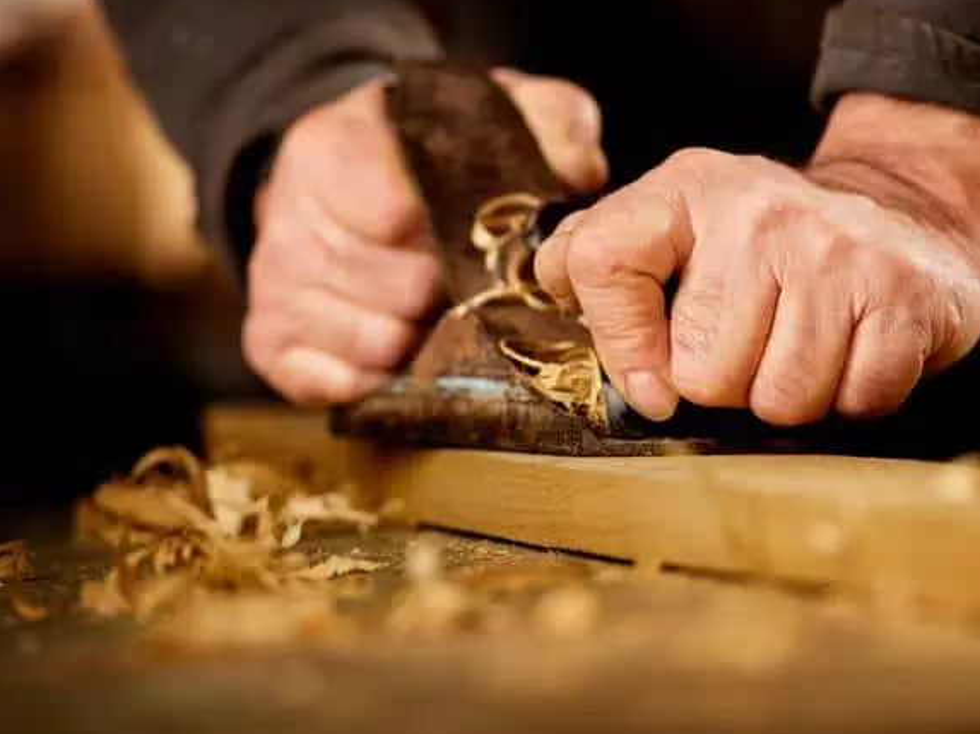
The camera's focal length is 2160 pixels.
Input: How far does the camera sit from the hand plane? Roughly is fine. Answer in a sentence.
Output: The range from the camera to the hand plane is 594 millimetres.
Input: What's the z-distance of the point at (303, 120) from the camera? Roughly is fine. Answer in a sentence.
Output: The range from the camera to the point at (303, 120) is 705 millimetres.
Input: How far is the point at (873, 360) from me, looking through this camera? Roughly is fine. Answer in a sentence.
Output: The point at (873, 360) has a depth from the camera of 516 millimetres.
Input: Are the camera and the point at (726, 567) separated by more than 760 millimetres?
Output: No.
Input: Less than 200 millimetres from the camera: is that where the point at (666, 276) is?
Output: No.
